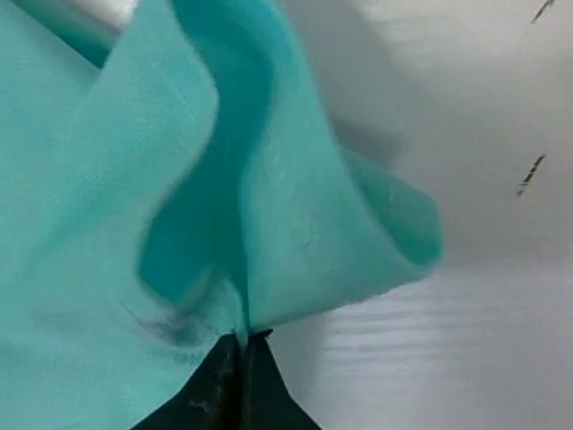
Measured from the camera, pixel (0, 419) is 20 cm away.
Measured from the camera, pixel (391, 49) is 17 cm away.
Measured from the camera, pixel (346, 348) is 19 cm away.
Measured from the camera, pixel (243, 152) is 15 cm away.
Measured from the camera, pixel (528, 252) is 17 cm away.
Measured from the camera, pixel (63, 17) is 18 cm away.
